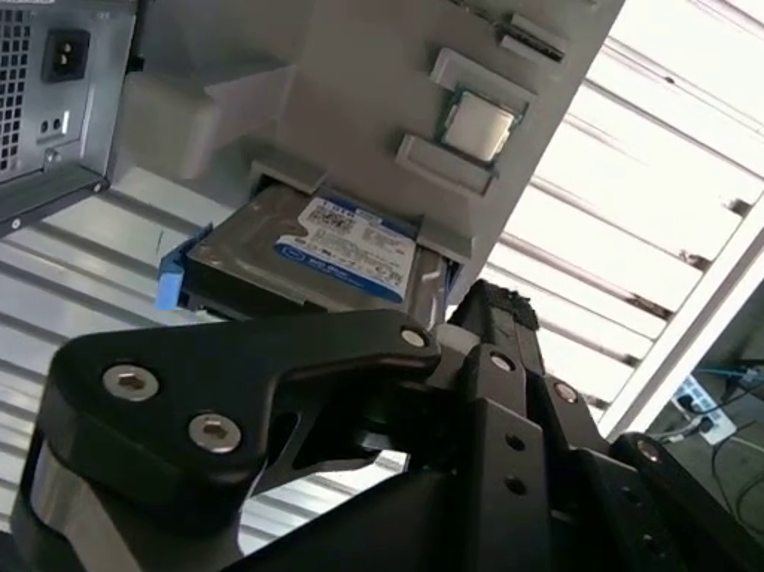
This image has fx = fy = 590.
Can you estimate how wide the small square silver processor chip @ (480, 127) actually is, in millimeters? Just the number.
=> 34
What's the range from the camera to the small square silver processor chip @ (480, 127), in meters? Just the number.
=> 0.32
